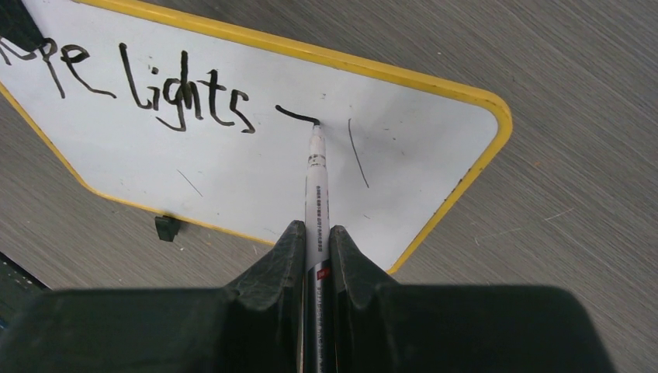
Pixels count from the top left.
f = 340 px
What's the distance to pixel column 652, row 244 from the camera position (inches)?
Approx. 12.8 inches
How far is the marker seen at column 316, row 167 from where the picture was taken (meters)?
Approx. 0.144 meters
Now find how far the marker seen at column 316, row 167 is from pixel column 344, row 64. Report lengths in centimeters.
Approx. 5.1 centimeters
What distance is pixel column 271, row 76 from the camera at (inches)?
Approx. 6.7 inches
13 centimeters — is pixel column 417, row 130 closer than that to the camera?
No
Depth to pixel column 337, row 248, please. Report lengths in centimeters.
Approx. 11.0 centimeters
